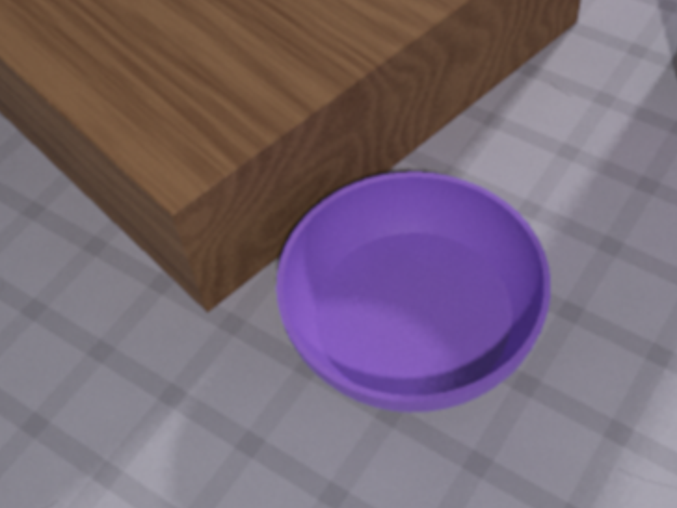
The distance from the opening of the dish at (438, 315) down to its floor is 0.02 m.
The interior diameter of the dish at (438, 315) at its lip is 0.07 m.
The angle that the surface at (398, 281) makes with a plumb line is 90°.
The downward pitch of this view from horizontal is 55°.
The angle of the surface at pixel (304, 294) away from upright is 32°.
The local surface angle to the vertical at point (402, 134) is 0°.
